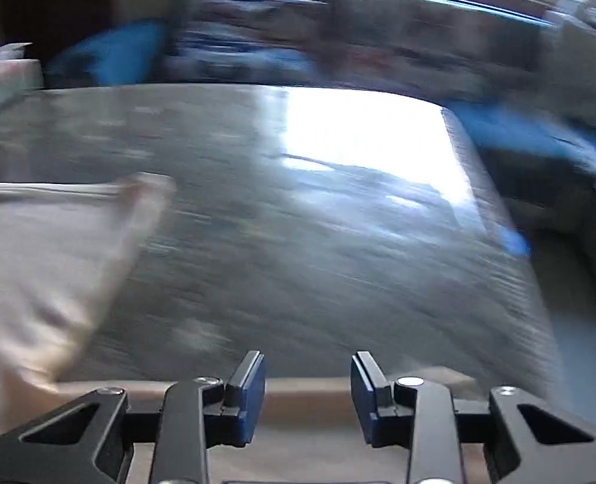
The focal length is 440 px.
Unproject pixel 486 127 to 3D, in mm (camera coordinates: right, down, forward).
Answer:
(640, -391, 1369)

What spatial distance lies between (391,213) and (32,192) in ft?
1.036

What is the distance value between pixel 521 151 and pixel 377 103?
978 millimetres

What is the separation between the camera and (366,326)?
0.808 ft

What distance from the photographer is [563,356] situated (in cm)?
105.5

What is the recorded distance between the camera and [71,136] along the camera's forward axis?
449 mm

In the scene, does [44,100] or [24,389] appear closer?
[24,389]

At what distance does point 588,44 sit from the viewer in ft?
4.934

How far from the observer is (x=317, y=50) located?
1.712 m

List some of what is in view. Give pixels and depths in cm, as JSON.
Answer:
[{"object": "grey quilted tabletop", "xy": [307, 224], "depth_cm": 32.3}]

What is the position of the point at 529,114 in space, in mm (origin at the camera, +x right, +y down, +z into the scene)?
(914, -511, 1530)

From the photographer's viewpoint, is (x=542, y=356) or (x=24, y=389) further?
(x=542, y=356)

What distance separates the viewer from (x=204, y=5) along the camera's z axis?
1.668 meters

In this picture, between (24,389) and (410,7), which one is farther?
(410,7)

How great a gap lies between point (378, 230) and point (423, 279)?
5.8 centimetres

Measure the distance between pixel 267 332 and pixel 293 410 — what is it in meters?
0.052

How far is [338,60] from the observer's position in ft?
5.514

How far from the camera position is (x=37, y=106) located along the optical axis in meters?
0.541
